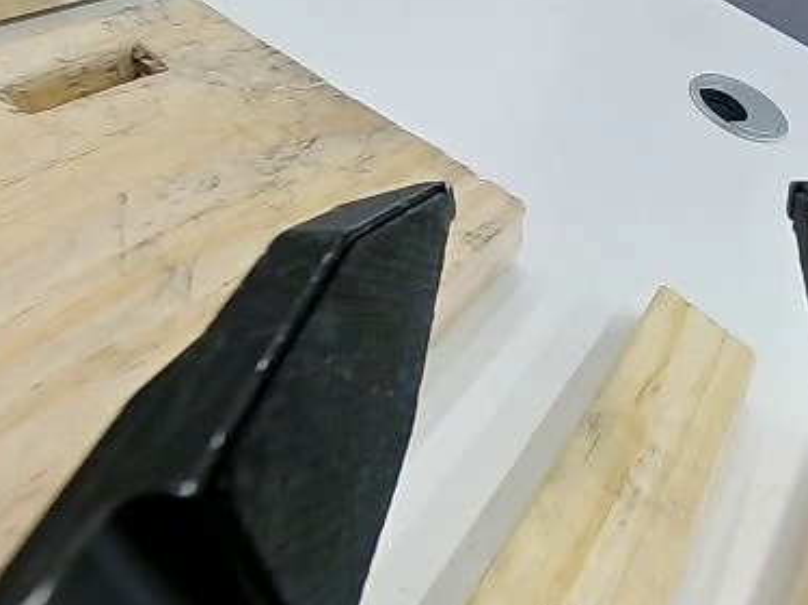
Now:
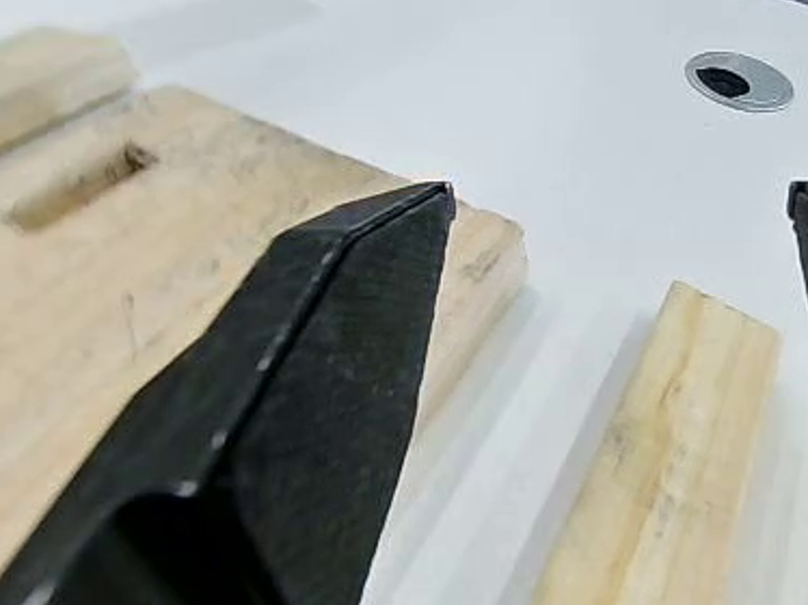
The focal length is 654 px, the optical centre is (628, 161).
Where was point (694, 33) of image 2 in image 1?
[698, 53]
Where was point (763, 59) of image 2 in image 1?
[762, 91]
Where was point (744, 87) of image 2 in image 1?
[742, 114]
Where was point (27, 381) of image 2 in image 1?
[6, 265]
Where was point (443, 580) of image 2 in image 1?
[399, 535]
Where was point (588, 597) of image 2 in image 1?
[550, 570]
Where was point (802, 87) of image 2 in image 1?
[795, 125]
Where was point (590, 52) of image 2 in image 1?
[599, 48]
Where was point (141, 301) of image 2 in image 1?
[134, 206]
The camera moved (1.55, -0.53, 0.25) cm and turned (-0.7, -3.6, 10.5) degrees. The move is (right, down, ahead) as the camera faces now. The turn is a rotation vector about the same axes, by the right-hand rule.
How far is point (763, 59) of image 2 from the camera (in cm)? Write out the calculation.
In image 1: (762, 91)
Lens distortion: small
Corrected for the turn = (762, 91) rotated by (0.7, 3.6, -10.5) degrees = (789, 54)
Parallax in x = 789 − 763 = 26 px
Pixels from centre = 789 − 628 = 161 px
Depth = (focal length × move right − pixels from centre × move ahead) ÷ parallax = (654 × 1.55 − 161 × 0.25) ÷ 26 = (1013.7 − 40.25) ÷ 26 = 973.45 ÷ 26 = 37.4 cm
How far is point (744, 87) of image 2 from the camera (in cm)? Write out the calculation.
In image 1: (742, 114)
Lens distortion: small
Corrected for the turn = (742, 114) rotated by (0.7, 3.6, -10.5) degrees = (773, 81)
Parallax in x = 773 − 744 = 29 px
Pixels from centre = 773 − 628 = 145 px
Depth = (focal length × move right − pixels from centre × move ahead) ÷ parallax = (654 × 1.55 − 145 × 0.25) ÷ 29 = (1013.7 − 36.25) ÷ 29 = 977.45 ÷ 29 = 33.7 cm
